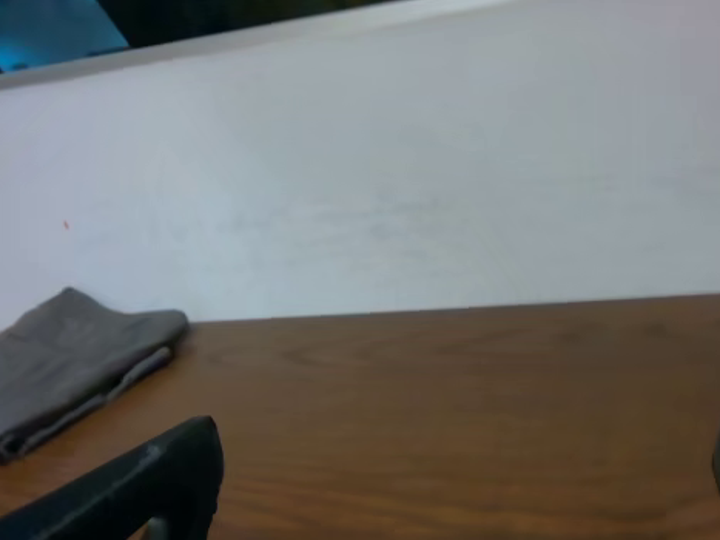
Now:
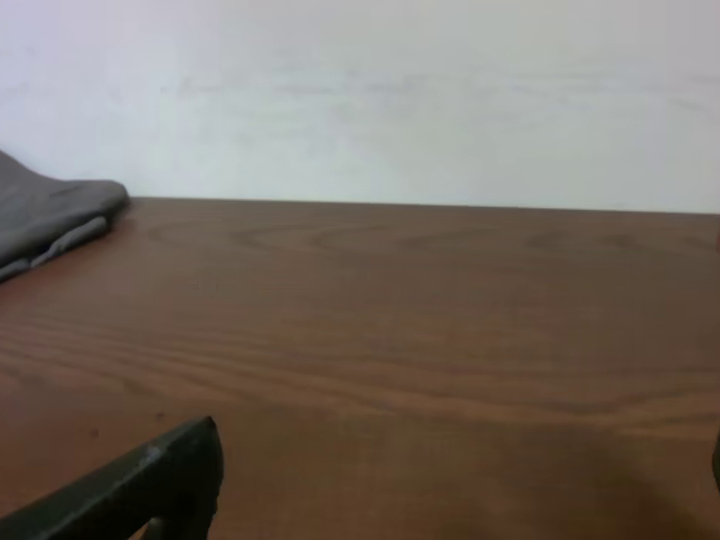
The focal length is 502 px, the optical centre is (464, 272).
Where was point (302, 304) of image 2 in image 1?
[352, 421]
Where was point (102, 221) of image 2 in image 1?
[166, 350]
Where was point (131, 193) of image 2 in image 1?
[192, 319]
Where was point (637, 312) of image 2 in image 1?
[677, 405]
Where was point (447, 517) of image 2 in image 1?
out of view
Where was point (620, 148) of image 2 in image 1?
[640, 240]
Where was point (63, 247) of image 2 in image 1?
[134, 379]
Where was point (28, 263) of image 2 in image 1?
[104, 397]
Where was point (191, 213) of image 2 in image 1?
[245, 334]
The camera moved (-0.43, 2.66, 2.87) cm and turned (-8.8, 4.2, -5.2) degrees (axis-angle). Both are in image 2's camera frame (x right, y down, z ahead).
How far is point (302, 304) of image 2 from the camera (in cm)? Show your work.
Match in image 1: (352, 421)
Lens distortion: small
Corrected for the turn = (352, 421) rotated by (8.8, -4.2, 5.2) degrees = (307, 330)
Parallax in y = 330 - 304 = 26 px
Pixels from centre = 330 - 272 = 58 px
Depth = (focal length · move down - pixels from centre · move ahead) / parallax = (502 · 2.66 - 58 · 2.87) / 26 = (1335.32 - 166.46) / 26 = 1168.86 / 26 = 45.0 cm
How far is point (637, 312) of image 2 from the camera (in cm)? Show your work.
Match in image 1: (677, 405)
Lens distortion: small
Corrected for the turn = (677, 405) rotated by (8.8, -4.2, 5.2) degrees = (620, 339)
Parallax in y = 339 - 312 = 27 px
Pixels from centre = 339 - 272 = 67 px
Depth = (focal length · move down - pixels from centre · move ahead) / parallax = (502 · 2.66 - 67 · 2.87) / 27 = (1335.32 - 192.29) / 27 = 1143.03 / 27 = 42.3 cm
